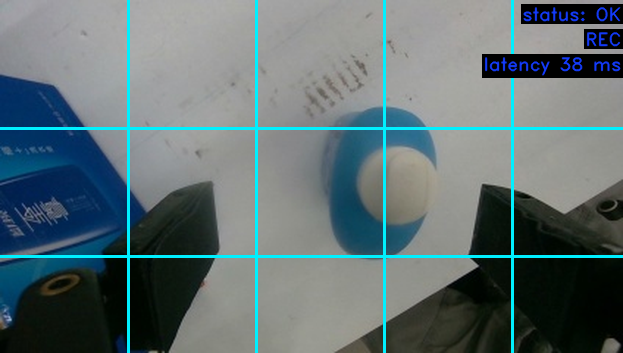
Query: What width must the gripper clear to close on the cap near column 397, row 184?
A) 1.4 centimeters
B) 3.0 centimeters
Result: B
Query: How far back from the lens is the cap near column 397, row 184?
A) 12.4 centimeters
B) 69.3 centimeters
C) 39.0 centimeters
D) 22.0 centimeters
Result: A
